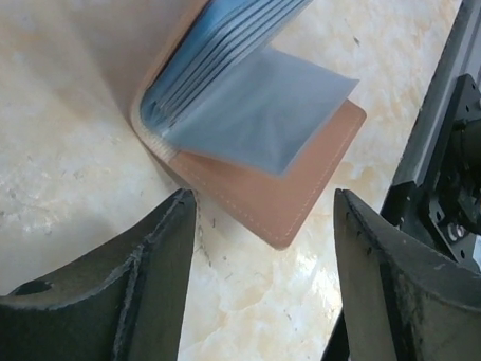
Operator: Does the TCP fall short of the card holder at pixel (266, 190) after 5.5 cm along its heading?
[A] No
[B] Yes
Robot: [A] No
Operator: Tell me if the tool tip is pointed at the card holder at pixel (266, 190) with no more than 1.6 cm of miss.
[A] No
[B] Yes
Robot: [A] No
